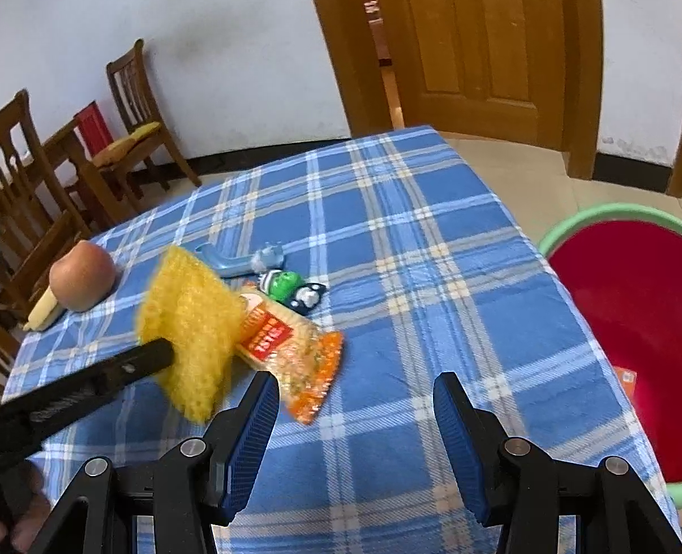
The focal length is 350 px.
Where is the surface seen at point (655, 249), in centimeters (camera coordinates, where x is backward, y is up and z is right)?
(-22.4, 2.9, 28.7)

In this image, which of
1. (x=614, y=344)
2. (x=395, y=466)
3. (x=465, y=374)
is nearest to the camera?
(x=395, y=466)

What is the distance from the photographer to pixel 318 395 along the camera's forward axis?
17.5 centimetres

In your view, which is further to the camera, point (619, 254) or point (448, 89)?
point (448, 89)

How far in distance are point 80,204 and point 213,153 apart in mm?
1005

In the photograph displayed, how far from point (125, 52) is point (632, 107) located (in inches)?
91.14

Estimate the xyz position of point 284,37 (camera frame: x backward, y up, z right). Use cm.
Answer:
(-113.8, 94.6, -23.3)

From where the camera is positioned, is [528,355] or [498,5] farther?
[498,5]

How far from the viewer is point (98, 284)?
28.9cm

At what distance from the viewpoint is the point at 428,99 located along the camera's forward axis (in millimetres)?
1444

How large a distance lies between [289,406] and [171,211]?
323mm

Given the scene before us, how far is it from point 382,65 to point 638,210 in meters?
1.681

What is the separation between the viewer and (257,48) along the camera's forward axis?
47.56 inches

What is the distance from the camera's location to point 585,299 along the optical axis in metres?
0.287

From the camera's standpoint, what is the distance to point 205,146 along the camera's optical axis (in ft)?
5.696

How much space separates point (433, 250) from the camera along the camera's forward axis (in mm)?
234

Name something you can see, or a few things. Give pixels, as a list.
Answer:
- net (192, 320)

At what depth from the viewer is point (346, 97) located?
4.120ft
